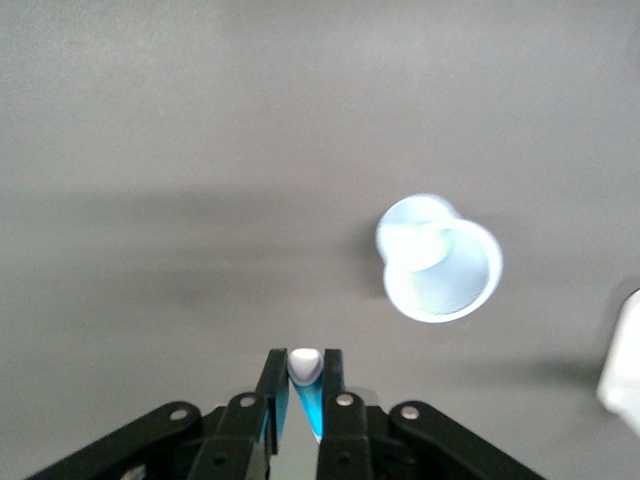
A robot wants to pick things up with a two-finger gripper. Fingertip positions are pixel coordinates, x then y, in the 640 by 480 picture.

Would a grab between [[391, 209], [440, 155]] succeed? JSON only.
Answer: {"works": false, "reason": "misses"}

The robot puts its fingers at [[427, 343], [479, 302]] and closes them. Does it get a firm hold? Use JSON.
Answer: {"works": false, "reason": "slips"}

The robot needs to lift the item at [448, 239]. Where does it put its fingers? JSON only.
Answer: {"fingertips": [[372, 277], [432, 195]]}

